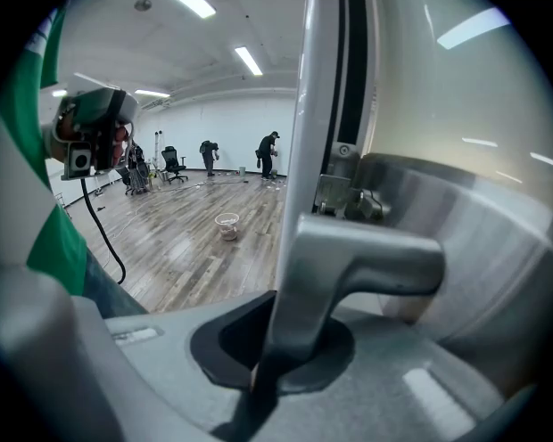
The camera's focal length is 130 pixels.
[request] Point (170, 151): more than 670 centimetres from the lens or not?
[reply] No
[request] Point (250, 191): more than 160 centimetres from the lens or not?
[reply] Yes
[request] Point (250, 272): more than 200 centimetres from the lens or not?
[reply] No
[request] Point (193, 250): more than 200 centimetres from the lens or not?
[reply] No
[request] Point (204, 196): more than 100 centimetres from the lens or not?
[reply] Yes
[request] Point (267, 235): more than 73 centimetres from the lens or not?
[reply] Yes
[request] What's the range from the camera to point (287, 153), in cm? Roughly is fine. Spell it out.
[reply] Three hundred fifty-eight centimetres
[request] need distance point (170, 151) to point (250, 272)
Give it in cm. Roughly is fine. Spell it out.
[reply] Three hundred sixty-nine centimetres
